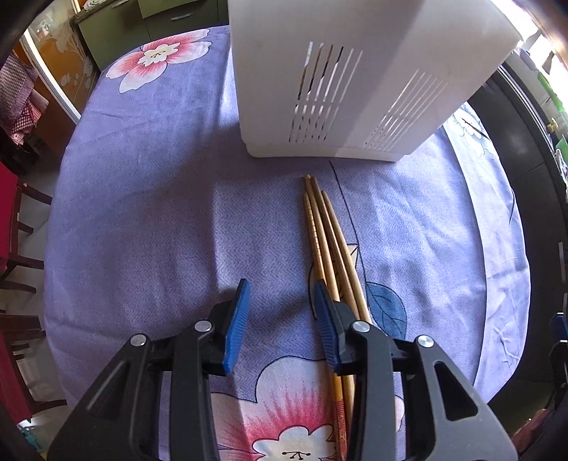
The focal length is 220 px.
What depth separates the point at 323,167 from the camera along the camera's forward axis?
0.154 metres

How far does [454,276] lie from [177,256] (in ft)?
0.724

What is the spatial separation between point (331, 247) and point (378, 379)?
9.5 cm

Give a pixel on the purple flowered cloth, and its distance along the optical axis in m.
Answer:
[160,159], 0.145 m

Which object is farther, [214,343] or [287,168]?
[287,168]

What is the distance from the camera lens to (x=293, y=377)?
117 millimetres

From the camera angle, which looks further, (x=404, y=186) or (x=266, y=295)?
(x=404, y=186)

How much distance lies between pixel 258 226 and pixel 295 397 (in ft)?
0.387

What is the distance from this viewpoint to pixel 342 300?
13.1 centimetres

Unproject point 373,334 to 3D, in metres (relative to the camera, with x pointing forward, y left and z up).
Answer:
(0.070, -0.034, -0.038)

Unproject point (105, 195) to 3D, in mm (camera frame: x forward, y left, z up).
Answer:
(133, 145, 30)

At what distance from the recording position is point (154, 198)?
0.137 meters

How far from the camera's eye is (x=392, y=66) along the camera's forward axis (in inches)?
2.68

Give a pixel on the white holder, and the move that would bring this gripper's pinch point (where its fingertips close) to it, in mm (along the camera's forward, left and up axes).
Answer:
[337, 88], offset (-44, -27, 104)

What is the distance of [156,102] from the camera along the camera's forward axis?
0.160 metres

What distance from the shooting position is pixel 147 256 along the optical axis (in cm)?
12.7

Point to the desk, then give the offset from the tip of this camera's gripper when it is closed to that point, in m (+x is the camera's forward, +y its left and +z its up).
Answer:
(142, 212), offset (0.003, 0.100, 0.049)

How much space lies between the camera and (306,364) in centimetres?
12.0

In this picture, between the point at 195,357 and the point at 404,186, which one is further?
the point at 404,186

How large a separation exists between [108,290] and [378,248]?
0.198 m
